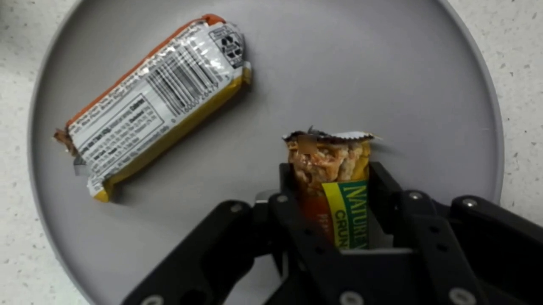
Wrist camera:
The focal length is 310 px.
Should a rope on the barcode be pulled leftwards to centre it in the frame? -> no
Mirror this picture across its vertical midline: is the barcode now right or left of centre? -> right
